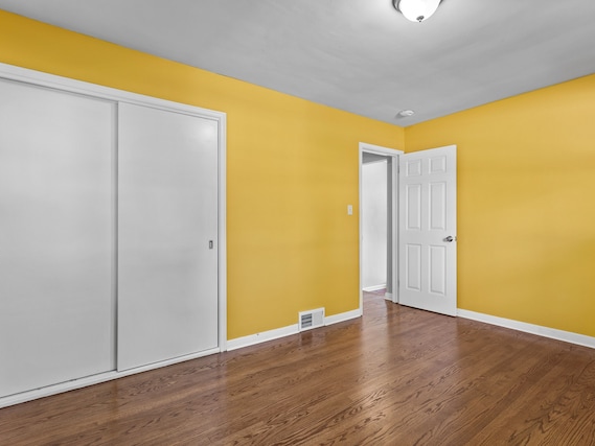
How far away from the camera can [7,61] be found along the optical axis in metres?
2.21

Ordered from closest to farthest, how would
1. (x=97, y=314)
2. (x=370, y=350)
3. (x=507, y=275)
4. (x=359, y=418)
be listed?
(x=359, y=418)
(x=97, y=314)
(x=370, y=350)
(x=507, y=275)

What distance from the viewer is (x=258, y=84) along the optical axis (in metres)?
3.23

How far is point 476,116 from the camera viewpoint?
383 cm

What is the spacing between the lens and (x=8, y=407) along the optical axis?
218 cm

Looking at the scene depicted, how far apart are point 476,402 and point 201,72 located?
3.38 meters

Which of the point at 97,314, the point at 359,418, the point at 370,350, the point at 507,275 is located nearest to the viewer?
the point at 359,418

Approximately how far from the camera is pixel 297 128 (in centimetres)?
359

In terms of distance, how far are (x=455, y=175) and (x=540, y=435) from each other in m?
2.89

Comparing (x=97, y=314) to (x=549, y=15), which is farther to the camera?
(x=97, y=314)

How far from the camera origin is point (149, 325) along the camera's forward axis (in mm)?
2717

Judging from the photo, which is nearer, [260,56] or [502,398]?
[502,398]

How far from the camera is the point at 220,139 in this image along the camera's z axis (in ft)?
10.00

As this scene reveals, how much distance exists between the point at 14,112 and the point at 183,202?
122 cm

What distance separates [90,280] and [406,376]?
2.51 m

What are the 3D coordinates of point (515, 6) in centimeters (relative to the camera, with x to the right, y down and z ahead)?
(137, -136, 198)

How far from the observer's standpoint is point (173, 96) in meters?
2.83

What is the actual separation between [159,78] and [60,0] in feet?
2.56

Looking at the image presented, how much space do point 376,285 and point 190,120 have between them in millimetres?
4458

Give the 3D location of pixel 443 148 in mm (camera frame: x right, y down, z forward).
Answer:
(1866, -945, 4051)

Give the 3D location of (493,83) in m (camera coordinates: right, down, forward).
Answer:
(1.94, -1.39, 3.14)

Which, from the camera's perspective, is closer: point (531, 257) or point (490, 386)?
point (490, 386)

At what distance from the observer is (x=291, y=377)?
8.31 feet
